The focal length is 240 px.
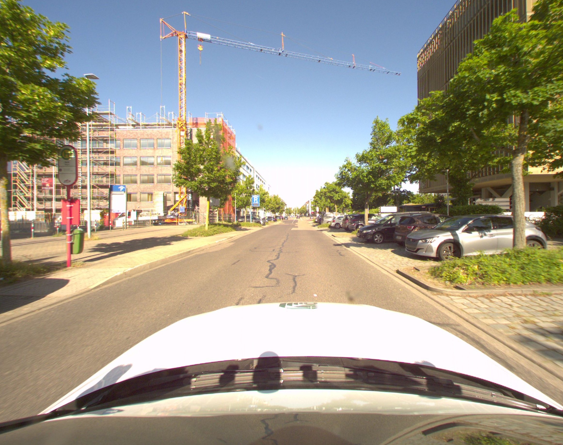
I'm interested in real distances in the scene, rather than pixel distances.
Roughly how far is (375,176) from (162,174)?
38.8 metres

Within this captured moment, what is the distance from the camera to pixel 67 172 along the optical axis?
23.7 feet

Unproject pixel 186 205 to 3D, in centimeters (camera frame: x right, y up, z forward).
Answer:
(-1516, 275, 3853)

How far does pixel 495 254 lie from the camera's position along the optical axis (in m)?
5.28

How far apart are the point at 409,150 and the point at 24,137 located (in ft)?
31.7

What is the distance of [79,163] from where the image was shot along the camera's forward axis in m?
7.33

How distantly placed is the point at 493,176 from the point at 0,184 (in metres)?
36.2

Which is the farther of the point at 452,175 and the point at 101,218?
the point at 101,218

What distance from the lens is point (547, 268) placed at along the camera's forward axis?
4.53m

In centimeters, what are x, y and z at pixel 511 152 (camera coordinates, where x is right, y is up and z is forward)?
(539, 162, 513)

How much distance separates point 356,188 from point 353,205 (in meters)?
57.8

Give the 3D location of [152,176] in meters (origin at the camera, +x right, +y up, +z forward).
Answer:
(-22.64, 8.08, 42.76)

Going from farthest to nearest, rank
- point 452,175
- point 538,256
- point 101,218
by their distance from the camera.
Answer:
1. point 101,218
2. point 452,175
3. point 538,256

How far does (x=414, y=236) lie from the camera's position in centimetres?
779

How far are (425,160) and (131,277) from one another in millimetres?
8622

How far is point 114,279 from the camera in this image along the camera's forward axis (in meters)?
6.14

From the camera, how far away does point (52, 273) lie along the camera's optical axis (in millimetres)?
6414

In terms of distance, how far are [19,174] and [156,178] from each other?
21.7m

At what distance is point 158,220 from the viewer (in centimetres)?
3332

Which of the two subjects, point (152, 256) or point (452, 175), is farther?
point (452, 175)

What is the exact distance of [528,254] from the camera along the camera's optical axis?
15.8 ft

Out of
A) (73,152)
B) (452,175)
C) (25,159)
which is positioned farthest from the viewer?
(452,175)

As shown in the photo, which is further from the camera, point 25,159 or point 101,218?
point 101,218
